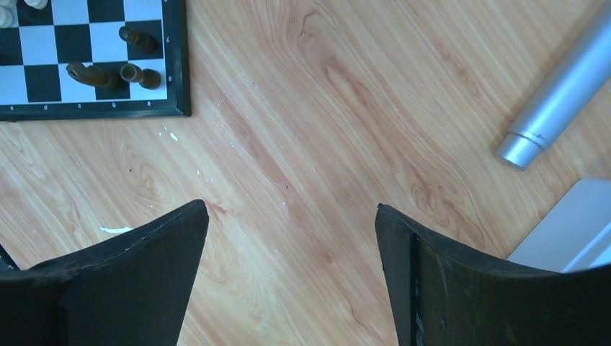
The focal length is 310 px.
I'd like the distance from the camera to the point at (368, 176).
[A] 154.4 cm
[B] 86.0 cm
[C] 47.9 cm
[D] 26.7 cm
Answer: D
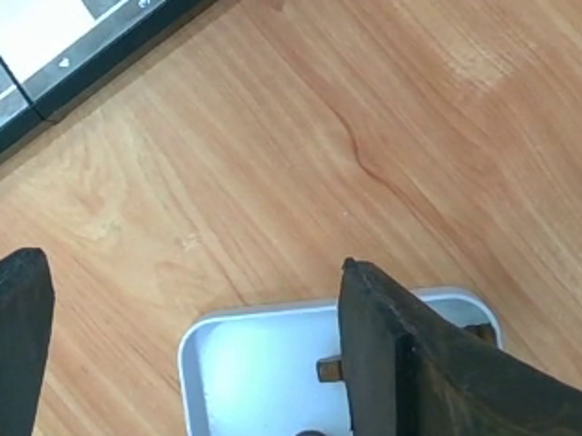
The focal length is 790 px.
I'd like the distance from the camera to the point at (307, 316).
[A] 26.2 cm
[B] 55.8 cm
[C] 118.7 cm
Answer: A
